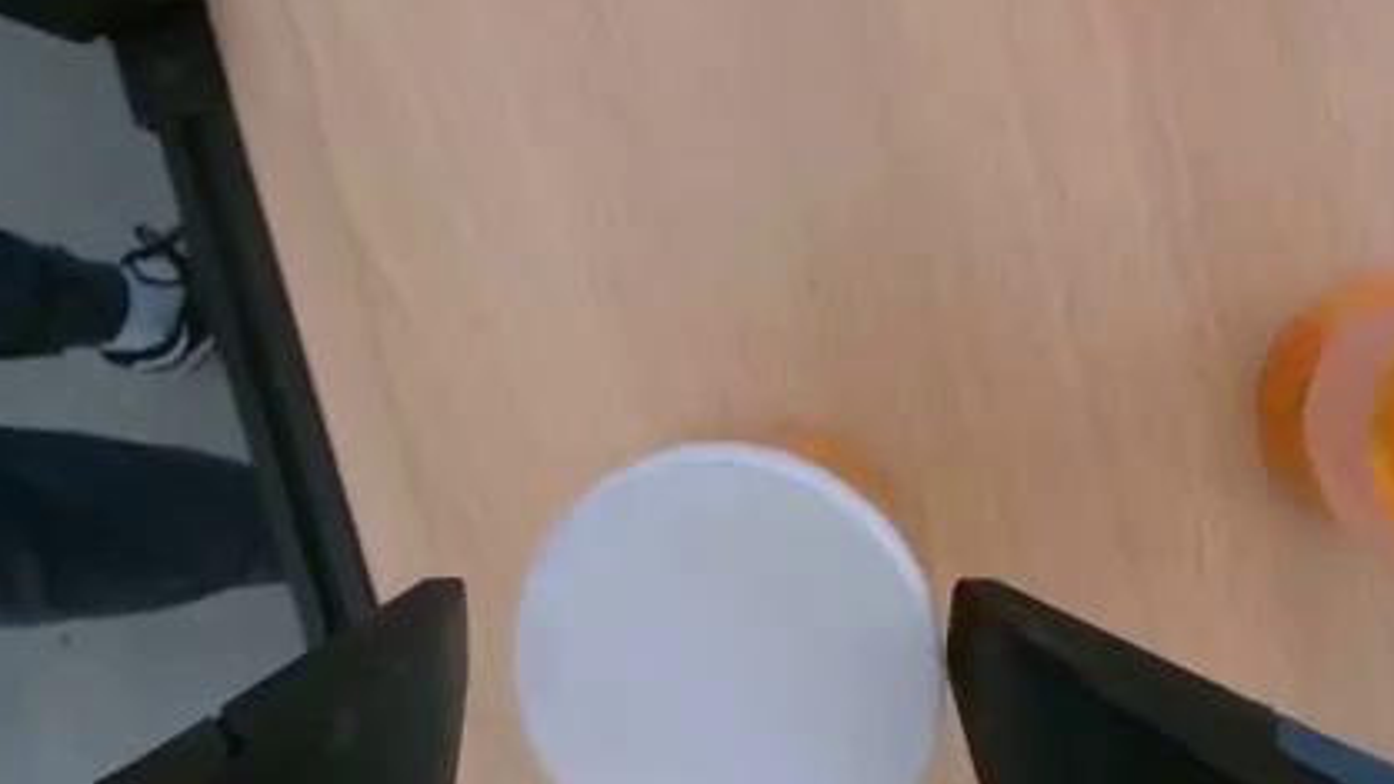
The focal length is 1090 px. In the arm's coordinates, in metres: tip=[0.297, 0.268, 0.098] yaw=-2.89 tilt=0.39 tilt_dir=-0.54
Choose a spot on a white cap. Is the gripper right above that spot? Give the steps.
White cap: pixel (728, 625)
Where the gripper would land: (722, 619)
Gap right in the picture ≈ 0.002 m
Gap up in the picture ≈ 0.001 m
Picture right, in the arm's axes = (cos(yaw), sin(yaw)) = (cos(-2.89), sin(-2.89)) = (-0.969, -0.249)
Picture up, in the arm's axes = (-sin(yaw), cos(yaw)) = (0.249, -0.969)
Move = gap right × picture right + gap up × picture up = 0.002 × (-0.969, -0.249) + 0.001 × (0.249, -0.969) = (-0.002, -0.001) m
Target = tip + move = (0.297, 0.268) + (-0.002, -0.001) = (0.295, 0.267) m
Distance to move = √((-0.002)² + (-0.001)²) = 0.002 m
Lined up (within 0.02 m)? 0.002 < 0.02, so yes
